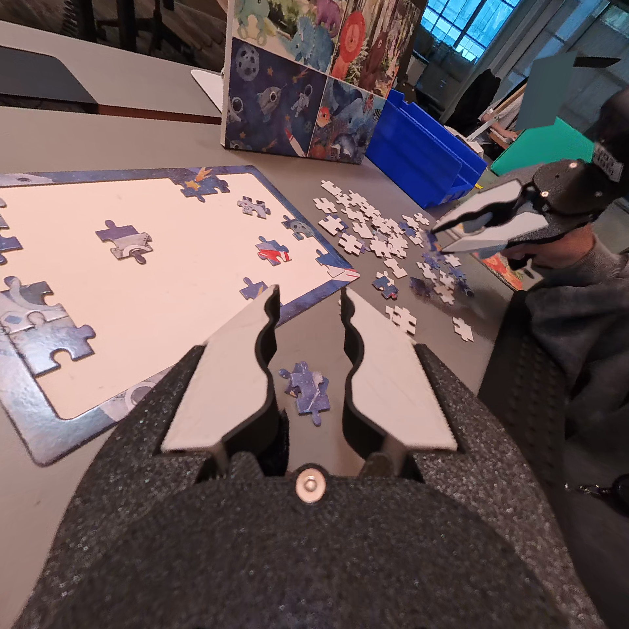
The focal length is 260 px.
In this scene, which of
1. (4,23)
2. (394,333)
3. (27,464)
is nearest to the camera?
(394,333)

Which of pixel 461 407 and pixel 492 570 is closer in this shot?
pixel 492 570

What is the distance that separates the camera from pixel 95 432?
142 millimetres

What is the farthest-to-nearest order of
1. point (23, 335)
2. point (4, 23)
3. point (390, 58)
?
point (390, 58) > point (4, 23) > point (23, 335)

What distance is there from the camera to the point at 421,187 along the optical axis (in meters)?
0.539

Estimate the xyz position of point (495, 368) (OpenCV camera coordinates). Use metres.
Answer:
(0.220, 0.066, 0.321)

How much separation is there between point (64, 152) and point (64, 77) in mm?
148

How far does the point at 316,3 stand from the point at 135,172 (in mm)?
295

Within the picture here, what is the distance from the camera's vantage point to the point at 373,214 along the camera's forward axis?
17.28 inches

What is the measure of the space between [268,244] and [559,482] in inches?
14.15

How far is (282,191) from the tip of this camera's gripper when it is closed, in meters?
0.262

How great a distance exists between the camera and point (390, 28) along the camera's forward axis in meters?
0.389

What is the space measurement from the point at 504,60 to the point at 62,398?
7716 millimetres

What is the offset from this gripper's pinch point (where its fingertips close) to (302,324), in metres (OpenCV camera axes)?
(-0.011, 0.024, 0.093)

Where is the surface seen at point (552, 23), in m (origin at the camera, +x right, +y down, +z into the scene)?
(4.061, -4.954, 4.497)

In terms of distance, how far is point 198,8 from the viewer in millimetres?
2843

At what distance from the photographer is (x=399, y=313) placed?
0.313 meters

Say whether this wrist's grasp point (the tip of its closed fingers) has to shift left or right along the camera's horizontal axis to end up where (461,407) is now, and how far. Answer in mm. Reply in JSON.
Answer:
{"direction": "right", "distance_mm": 40}

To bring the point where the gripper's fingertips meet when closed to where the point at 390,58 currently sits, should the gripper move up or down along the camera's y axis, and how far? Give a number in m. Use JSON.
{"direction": "up", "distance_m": 0.396}

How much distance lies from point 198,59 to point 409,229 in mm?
2768

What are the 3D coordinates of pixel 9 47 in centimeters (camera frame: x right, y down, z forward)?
(-33.0, -28.9, 28.6)

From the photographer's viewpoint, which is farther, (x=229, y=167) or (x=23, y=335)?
(x=229, y=167)

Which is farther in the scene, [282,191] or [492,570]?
[282,191]

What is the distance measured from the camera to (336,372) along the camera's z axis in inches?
9.06

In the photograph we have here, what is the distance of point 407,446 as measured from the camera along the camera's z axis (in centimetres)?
6.2

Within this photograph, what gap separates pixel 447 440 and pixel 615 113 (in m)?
0.322

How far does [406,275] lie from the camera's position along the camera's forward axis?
0.373 meters
